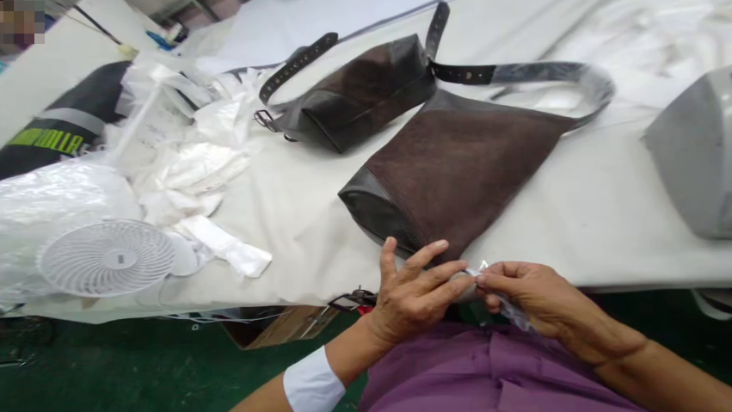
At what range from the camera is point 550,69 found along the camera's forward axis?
1.489ft

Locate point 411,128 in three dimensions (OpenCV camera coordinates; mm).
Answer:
(63, -137, 387)

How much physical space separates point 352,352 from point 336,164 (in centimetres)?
45.4

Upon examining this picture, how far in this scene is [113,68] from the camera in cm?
92.5

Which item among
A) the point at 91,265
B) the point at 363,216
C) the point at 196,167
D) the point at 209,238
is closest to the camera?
the point at 363,216

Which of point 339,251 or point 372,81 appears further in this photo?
point 372,81

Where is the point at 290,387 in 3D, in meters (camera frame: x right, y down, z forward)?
(-0.075, 0.239, 0.239)

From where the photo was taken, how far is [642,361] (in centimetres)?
17.9

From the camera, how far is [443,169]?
33.1cm

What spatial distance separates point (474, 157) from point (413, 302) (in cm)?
23.9

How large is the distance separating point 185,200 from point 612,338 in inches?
30.73

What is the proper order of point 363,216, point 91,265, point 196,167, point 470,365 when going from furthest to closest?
point 196,167
point 91,265
point 363,216
point 470,365

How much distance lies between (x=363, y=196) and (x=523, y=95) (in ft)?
1.299

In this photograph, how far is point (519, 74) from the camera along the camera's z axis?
472 mm

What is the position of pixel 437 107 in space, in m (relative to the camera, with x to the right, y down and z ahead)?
(0.101, -0.180, 0.400)

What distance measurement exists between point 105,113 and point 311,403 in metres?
1.130

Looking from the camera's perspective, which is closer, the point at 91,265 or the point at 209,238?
the point at 91,265

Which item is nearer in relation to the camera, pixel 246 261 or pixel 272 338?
pixel 246 261

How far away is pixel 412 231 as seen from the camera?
0.306 meters

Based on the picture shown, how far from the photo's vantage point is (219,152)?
0.761 meters

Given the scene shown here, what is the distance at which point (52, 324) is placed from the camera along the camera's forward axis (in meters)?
2.224

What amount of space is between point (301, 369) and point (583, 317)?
0.911ft

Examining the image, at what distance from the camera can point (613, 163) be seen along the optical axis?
350 mm
